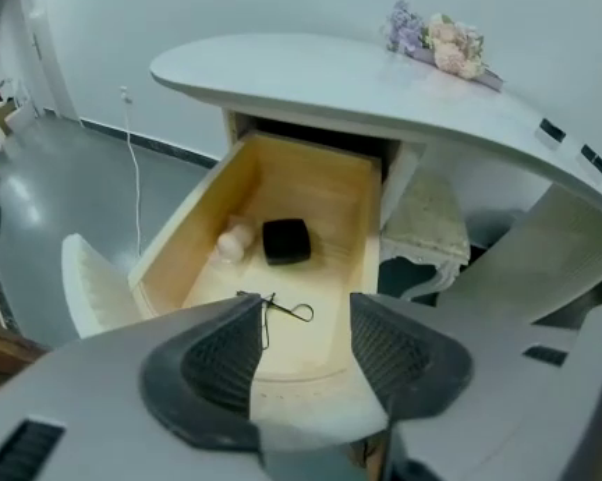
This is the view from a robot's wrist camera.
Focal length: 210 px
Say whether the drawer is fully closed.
No, it's open.
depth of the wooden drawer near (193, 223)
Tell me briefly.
Depth: 23.6 cm.
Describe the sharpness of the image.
Soft and slightly blurry.
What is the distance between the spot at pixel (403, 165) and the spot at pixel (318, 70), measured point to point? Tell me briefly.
Around 18.4 cm.
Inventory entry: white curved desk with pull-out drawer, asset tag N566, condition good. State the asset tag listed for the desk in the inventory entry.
The desk's asset tag is N566.
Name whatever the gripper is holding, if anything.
Nothing; the jaws are empty.
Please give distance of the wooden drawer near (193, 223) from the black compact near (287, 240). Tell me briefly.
~13.3 cm
